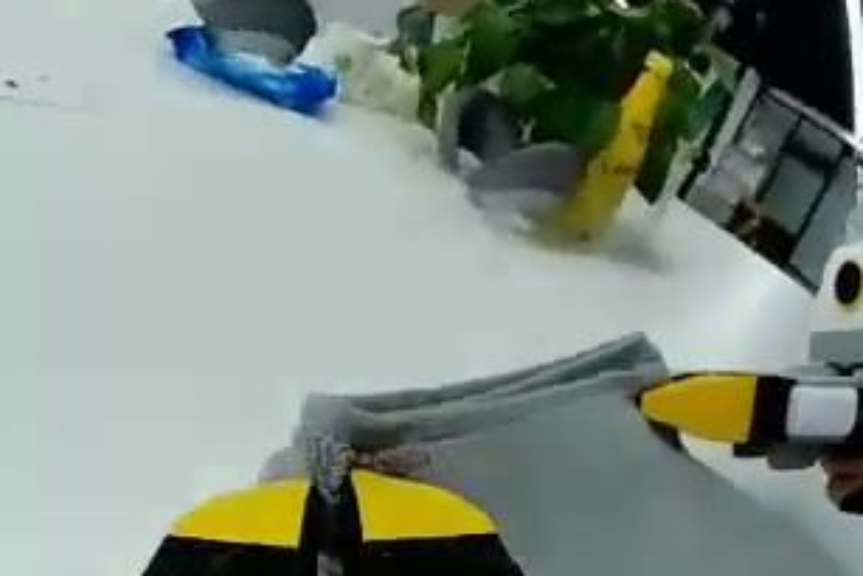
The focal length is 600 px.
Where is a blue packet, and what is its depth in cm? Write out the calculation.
Pixel: (302, 85)
Edges: (170, 42), (332, 98)
Size in pixels = sqrt((332 - 170)^2 + (98 - 42)^2) = 171 px
True size ≈ 17.3 cm
Distance from the camera = focal length * true size / size in pixels = 600 * 17.3 / 171 = 60.7 cm
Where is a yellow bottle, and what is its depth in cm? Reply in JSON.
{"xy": [583, 217], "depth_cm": 57.4}
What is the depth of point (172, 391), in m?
0.182
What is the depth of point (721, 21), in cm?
162.4
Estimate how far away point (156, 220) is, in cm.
27.6
